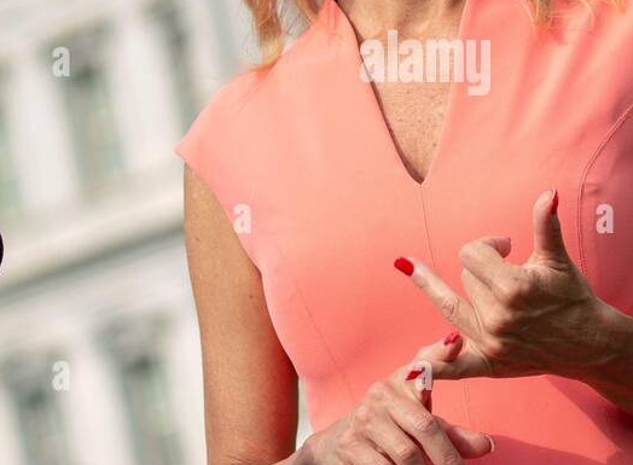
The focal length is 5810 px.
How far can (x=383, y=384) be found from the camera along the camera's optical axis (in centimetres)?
528

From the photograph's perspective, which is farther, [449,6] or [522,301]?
[449,6]

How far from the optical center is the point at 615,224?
18.8 ft

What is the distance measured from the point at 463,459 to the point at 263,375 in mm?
693

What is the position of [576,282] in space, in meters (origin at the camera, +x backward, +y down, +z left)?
(-5.17, 0.04, -0.23)

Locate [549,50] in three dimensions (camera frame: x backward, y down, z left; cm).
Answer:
(-585, -18, -23)

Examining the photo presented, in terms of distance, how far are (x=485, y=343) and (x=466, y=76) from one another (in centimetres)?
69

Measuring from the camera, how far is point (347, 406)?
5.79 metres

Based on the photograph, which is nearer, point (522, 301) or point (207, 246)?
point (522, 301)

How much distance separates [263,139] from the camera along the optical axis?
5.97 m

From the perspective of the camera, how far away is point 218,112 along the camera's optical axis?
19.9 feet

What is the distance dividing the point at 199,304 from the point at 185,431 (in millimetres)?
73970

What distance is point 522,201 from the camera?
5.66m

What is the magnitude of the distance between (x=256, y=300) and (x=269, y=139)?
0.58ft

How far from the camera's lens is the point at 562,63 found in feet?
19.0

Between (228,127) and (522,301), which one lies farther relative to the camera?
(228,127)

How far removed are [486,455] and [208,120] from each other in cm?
62

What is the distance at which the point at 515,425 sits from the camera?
567cm

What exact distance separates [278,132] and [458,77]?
0.21m

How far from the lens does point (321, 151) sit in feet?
19.1

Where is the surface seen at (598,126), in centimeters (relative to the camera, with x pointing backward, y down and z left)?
(-571, -10, -28)
